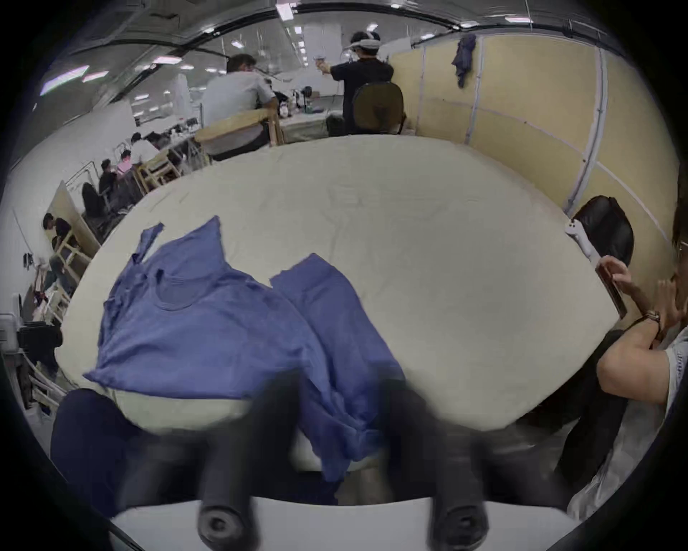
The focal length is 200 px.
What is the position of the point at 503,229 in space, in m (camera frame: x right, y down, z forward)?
(0.343, -0.100, 0.343)

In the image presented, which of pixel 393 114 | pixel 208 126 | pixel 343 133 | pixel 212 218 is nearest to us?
pixel 212 218

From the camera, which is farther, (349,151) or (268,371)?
(349,151)

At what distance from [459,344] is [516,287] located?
0.523 feet

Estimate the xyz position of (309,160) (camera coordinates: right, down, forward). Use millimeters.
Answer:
(-126, -412, 643)

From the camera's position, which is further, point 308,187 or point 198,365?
point 308,187

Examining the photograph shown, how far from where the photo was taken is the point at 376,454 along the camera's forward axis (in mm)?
111

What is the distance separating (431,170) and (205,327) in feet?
2.25

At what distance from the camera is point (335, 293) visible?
266 millimetres

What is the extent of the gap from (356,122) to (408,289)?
144.0 cm

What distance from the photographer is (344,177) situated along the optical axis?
51.3cm

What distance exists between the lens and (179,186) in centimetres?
72.1

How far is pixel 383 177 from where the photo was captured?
0.50 m

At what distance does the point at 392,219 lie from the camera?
1.210 ft

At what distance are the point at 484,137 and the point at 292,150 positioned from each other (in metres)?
1.32

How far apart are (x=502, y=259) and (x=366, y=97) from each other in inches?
54.63

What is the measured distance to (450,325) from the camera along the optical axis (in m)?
0.23

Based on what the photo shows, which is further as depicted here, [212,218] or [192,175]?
[192,175]

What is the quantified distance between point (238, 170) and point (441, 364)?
2.930ft

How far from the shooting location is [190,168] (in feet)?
4.76

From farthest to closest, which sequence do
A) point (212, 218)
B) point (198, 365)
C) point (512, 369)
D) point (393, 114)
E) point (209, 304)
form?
point (393, 114) > point (212, 218) > point (209, 304) > point (198, 365) > point (512, 369)

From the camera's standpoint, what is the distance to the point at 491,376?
0.18 meters

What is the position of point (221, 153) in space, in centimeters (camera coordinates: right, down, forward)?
(-78.9, -78.3, 99.3)
